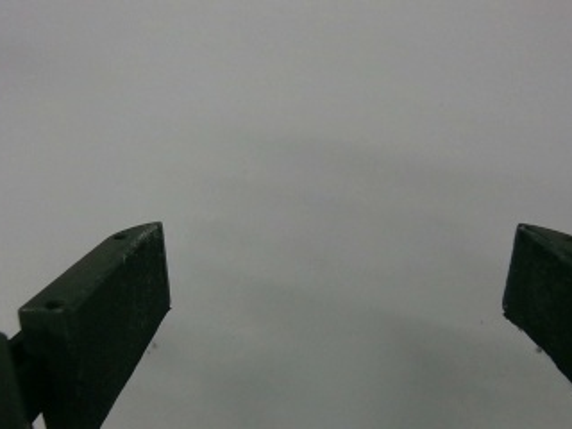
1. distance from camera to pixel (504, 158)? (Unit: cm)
16.2 centimeters
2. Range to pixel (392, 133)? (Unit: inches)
6.7 inches
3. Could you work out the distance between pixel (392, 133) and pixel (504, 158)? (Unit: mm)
49 millimeters
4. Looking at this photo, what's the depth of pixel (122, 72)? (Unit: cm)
19.4 centimeters
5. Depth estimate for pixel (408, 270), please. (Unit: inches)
5.2 inches
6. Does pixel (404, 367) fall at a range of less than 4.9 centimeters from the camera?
nope
